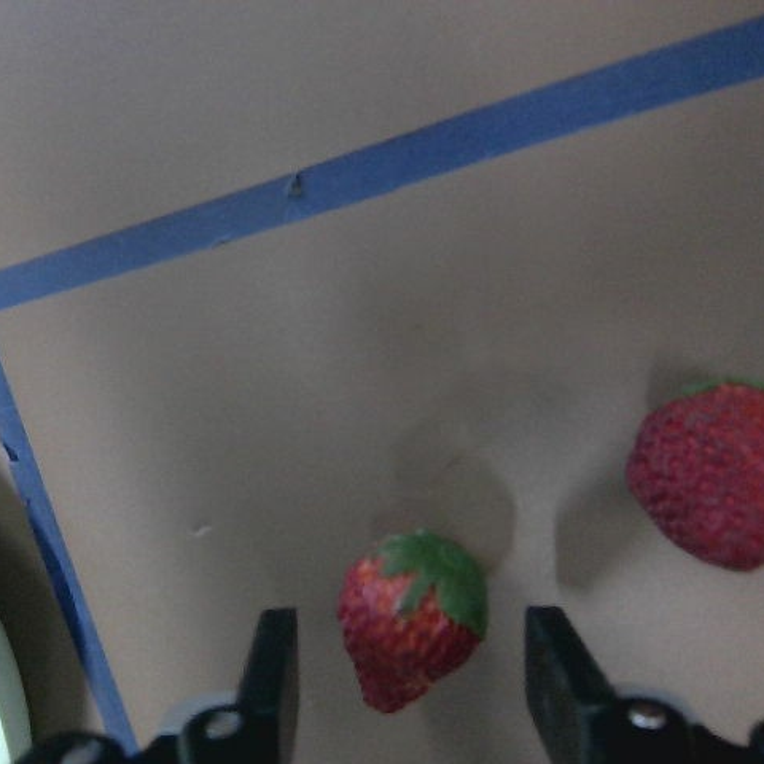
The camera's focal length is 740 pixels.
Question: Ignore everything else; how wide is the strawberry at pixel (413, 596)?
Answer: ~3.3 centimetres

